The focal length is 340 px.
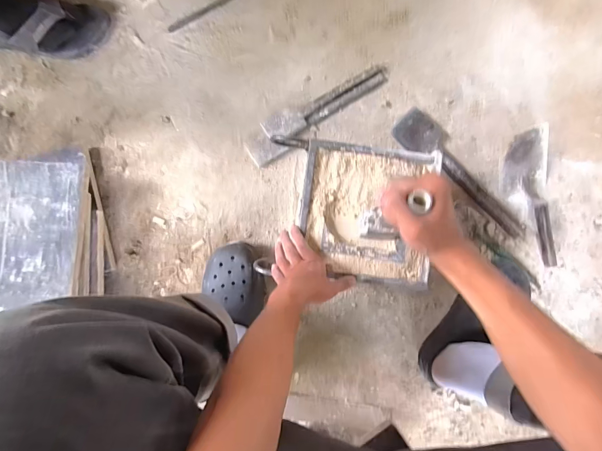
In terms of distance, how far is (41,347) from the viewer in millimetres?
197

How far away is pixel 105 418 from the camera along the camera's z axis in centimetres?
20.7

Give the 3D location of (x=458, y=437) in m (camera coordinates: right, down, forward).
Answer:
(0.314, 0.420, 0.657)

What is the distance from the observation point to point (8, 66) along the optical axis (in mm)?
773

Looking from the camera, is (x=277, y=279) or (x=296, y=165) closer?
(x=277, y=279)

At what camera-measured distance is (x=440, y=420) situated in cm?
66.0

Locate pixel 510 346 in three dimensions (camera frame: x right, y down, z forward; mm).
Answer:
(203, 117, 316)

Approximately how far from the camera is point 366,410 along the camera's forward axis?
2.086 ft

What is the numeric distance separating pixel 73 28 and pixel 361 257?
2.409 feet

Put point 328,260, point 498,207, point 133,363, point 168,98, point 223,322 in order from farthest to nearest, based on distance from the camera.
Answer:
1. point 168,98
2. point 498,207
3. point 328,260
4. point 223,322
5. point 133,363

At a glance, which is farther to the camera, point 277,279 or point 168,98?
point 168,98

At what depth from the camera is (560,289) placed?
67.3 centimetres

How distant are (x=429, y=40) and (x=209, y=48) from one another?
1.564 feet

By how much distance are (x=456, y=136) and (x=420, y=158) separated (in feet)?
0.63

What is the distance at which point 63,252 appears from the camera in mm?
625

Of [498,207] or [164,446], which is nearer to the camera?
[164,446]

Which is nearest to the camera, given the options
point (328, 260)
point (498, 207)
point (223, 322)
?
point (223, 322)

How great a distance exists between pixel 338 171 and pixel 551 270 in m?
0.50

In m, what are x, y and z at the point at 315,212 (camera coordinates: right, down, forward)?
(0.026, -0.022, 0.575)

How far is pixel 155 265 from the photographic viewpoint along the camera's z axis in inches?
27.83

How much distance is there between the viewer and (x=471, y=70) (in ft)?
2.34

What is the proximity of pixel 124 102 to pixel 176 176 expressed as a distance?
0.20m

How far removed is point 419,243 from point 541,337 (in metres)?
0.14
